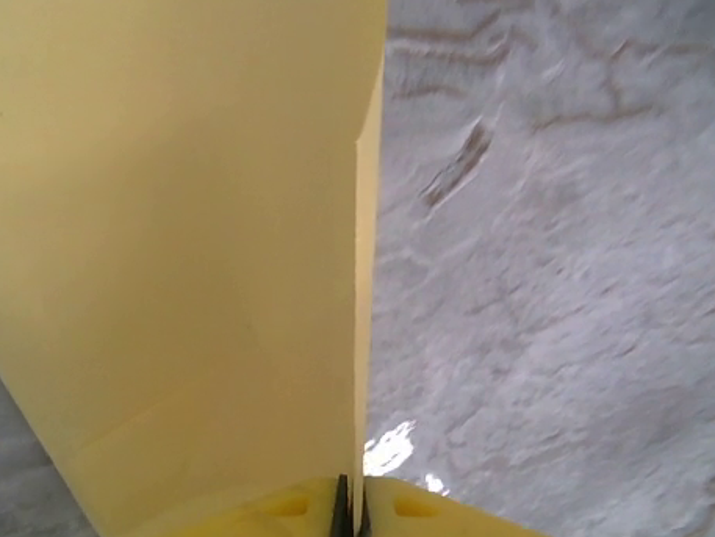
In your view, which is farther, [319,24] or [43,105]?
[319,24]

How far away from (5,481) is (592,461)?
0.12 metres

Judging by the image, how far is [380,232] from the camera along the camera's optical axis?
122 millimetres

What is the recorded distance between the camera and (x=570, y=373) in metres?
0.14

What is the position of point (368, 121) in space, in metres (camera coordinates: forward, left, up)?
(0.122, -0.002, 0.029)

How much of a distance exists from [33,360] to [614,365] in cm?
12.8

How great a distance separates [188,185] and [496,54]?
0.250 ft

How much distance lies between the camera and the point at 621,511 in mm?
151

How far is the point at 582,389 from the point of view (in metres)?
0.15

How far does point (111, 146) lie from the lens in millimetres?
99

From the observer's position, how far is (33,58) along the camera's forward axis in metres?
0.09

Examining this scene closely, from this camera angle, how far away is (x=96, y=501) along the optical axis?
9.6 cm

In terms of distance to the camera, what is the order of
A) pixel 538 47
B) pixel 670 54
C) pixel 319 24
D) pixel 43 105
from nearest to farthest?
pixel 43 105 → pixel 319 24 → pixel 538 47 → pixel 670 54

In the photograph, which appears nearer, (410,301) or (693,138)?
(410,301)

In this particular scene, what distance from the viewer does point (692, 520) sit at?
164mm

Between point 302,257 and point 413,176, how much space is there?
0.03 m

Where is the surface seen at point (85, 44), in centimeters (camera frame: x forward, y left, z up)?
(9.7, 4.4, 3.6)

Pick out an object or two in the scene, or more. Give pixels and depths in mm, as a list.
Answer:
- paper plane (147, 169): 101 mm
